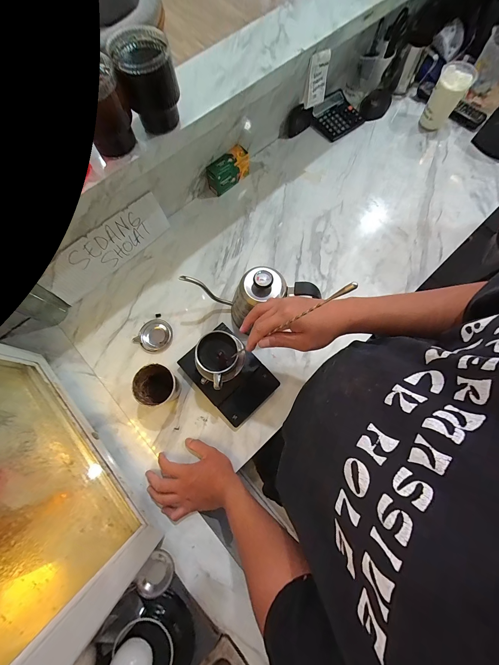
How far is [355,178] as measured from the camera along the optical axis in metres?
0.72

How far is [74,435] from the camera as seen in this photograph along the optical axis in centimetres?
47.3

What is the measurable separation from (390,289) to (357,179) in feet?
1.08

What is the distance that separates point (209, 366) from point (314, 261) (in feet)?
1.23

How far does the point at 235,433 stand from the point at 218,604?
0.28 meters

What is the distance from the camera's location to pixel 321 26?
1.752 ft

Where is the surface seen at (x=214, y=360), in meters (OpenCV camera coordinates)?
(-0.061, 0.049, 0.468)

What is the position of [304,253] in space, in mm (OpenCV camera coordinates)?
(136, -197, 659)

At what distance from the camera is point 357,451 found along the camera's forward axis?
0.752 feet

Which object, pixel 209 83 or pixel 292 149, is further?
pixel 292 149

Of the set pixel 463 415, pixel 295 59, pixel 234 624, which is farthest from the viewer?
pixel 295 59

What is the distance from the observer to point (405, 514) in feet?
0.54

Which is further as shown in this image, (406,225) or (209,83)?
(406,225)

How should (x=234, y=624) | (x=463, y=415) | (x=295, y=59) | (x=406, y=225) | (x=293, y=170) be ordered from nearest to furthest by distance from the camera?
(x=463, y=415) → (x=234, y=624) → (x=295, y=59) → (x=406, y=225) → (x=293, y=170)

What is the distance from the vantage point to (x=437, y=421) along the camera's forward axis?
18.8cm

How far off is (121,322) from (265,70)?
569 mm

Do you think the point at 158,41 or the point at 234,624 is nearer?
the point at 158,41

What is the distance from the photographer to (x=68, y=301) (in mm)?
611

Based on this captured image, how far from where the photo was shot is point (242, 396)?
547 mm

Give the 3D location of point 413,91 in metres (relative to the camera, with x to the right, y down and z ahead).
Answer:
(0.500, -0.736, 0.810)

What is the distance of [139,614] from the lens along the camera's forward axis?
0.42m

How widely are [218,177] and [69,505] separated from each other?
716mm

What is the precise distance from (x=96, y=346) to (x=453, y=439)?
2.092 ft
